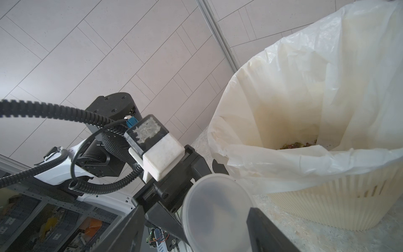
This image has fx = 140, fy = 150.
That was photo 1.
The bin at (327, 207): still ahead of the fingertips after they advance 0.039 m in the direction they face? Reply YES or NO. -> YES.
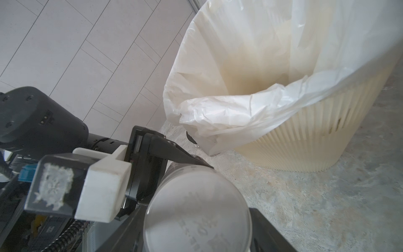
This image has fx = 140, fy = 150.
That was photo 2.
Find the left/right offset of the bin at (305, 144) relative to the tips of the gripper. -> About 0.141 m right.
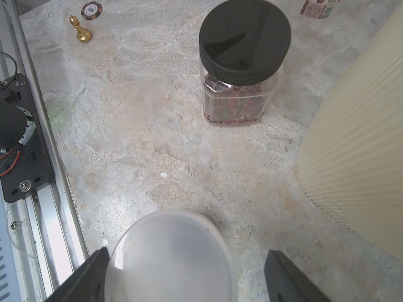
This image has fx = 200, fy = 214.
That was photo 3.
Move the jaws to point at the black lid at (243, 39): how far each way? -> The move is 0.053 m right and 0.087 m up.
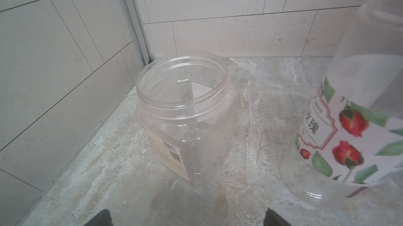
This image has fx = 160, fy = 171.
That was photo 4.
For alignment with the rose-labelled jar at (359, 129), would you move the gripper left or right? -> I'd say right.
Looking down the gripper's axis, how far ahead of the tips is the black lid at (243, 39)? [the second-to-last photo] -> Approx. 0.152 m.
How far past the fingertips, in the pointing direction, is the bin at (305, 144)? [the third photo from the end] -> About 0.096 m along the axis.
